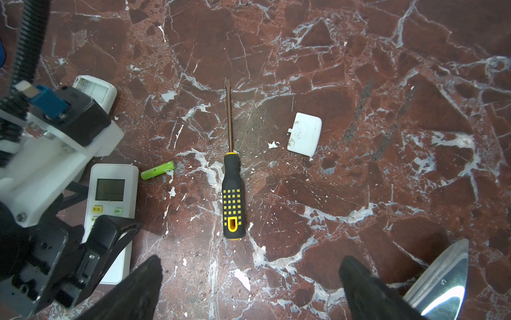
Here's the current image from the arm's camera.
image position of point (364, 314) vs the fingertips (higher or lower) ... lower
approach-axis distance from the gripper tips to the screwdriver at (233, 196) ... 10.5 centimetres
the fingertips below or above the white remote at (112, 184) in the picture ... below
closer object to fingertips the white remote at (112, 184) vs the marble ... the white remote
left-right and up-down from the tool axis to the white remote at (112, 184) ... left 16.5 centimetres; down 3.7 centimetres
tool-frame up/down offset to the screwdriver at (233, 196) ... down 3.8 centimetres
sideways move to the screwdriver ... left 1.6 centimetres
